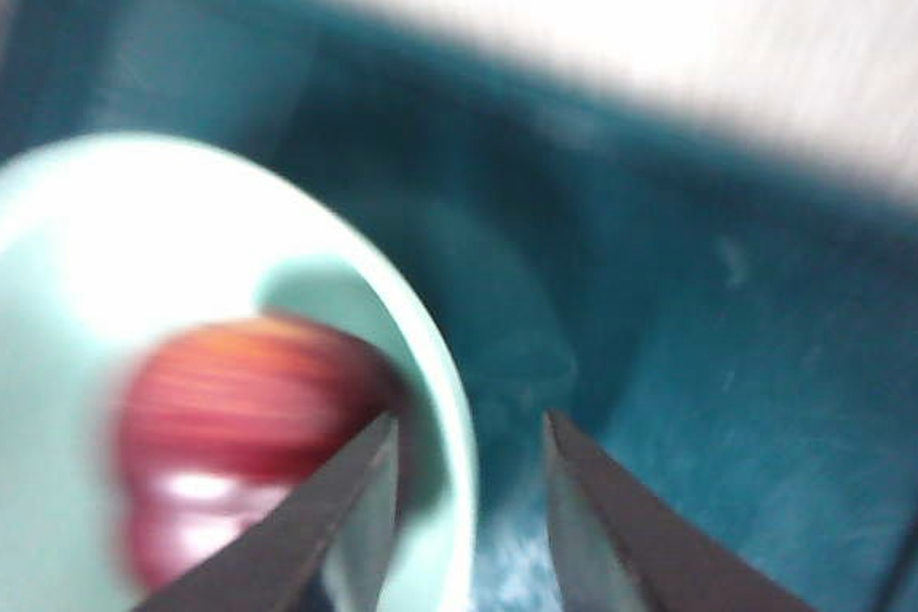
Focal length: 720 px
sideways move needed to align with the bowl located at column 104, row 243, in inches? Say it as you would aloud.
Answer: Left: three inches
Along the line the hand is pointing, how far ahead of the fingertips does the bowl lie, in inches? Say it as you would aloud.
Answer: Two inches
How far in the gripper's pointing direction does the dark tray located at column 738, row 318 lie beyond the fingertips, in inches? Say it as you would aloud.
Answer: Two inches
